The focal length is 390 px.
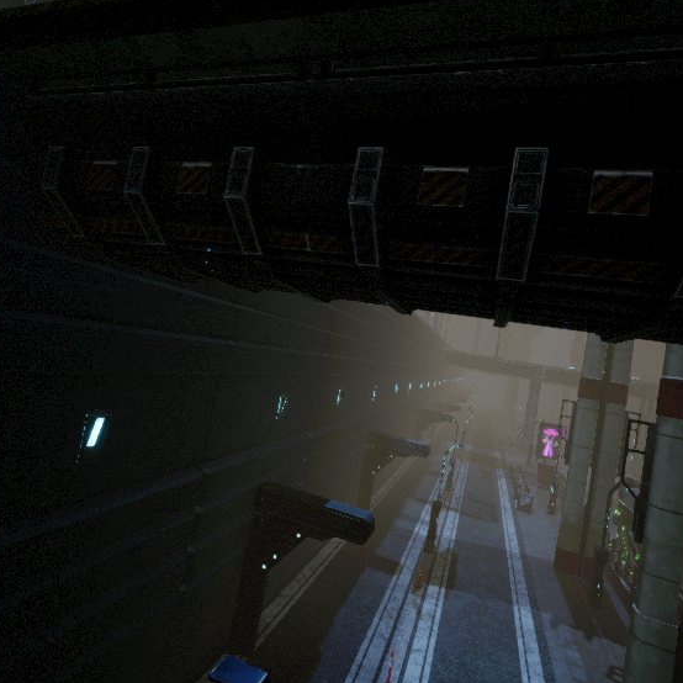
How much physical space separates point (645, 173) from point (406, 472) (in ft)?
111

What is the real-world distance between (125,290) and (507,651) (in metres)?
16.7

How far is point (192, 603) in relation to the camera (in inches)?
400

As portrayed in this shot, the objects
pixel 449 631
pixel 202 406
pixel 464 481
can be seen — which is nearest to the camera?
pixel 202 406

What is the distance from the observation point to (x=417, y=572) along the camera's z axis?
18163 millimetres

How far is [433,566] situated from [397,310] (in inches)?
707

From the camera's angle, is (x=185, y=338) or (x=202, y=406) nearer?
(x=185, y=338)

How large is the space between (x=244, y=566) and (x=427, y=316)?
57.0 metres

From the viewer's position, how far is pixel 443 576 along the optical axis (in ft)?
59.8

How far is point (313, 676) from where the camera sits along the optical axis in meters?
11.7

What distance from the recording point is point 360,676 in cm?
1196

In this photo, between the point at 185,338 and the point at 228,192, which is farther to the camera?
the point at 185,338

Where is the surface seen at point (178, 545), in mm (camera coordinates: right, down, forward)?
(-3678, 4598, 9270)

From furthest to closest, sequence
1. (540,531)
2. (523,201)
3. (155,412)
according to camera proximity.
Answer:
1. (540,531)
2. (155,412)
3. (523,201)

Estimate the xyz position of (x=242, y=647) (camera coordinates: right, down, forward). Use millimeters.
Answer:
(-2904, 9026, 12098)

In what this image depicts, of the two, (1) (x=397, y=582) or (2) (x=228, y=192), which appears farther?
(1) (x=397, y=582)

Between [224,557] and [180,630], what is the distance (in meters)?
1.78

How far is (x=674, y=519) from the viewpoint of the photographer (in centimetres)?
1053

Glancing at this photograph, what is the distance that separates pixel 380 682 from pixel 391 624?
2.76 m

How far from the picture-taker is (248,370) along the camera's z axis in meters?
10.7

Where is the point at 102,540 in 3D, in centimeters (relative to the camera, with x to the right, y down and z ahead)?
(-423, 353, 736)

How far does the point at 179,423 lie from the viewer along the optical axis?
894cm

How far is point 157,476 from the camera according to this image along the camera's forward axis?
890 centimetres
